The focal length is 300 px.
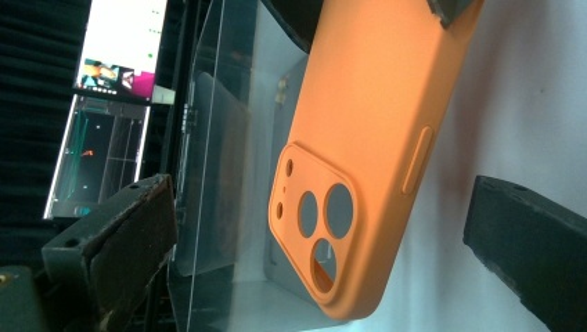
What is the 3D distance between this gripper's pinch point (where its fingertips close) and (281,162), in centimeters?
2.8

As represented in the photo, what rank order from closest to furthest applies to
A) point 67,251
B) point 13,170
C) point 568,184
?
point 67,251 → point 568,184 → point 13,170

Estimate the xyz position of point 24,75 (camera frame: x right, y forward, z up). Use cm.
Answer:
(-142.2, 157.5, 48.0)

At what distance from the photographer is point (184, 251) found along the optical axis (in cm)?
30.5

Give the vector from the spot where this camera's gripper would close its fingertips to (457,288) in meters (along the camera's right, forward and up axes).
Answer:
(0.062, 0.017, -0.046)

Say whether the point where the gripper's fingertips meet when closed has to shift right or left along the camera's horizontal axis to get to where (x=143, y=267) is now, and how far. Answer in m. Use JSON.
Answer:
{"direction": "left", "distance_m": 0.052}

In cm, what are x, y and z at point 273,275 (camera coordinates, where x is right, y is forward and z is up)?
(-2.0, 30.5, -11.2)

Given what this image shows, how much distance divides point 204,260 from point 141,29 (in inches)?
62.44

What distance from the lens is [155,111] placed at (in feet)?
5.368

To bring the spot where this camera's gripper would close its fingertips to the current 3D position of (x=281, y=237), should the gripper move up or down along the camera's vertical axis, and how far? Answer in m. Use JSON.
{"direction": "down", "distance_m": 0.021}

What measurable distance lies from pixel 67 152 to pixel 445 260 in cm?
178.5

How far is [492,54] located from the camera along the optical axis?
12.9 cm

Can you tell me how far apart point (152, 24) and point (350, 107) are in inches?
69.96

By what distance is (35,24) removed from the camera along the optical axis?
159.6 cm

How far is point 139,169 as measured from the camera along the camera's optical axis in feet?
5.169

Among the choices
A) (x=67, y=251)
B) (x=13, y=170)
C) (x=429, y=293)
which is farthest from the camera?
(x=13, y=170)

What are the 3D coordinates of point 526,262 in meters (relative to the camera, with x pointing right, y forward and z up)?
(0.055, 0.071, -0.023)

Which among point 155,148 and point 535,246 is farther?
point 155,148

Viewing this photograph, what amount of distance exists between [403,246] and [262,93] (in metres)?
0.266

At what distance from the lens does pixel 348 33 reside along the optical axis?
0.320ft

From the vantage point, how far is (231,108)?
35.1 centimetres

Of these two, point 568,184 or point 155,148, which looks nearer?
point 568,184

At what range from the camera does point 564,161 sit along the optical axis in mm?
102

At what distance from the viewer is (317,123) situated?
106 mm

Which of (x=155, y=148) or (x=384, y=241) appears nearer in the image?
(x=384, y=241)

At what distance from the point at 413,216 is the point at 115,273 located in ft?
0.445

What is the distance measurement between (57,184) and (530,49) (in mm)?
1844
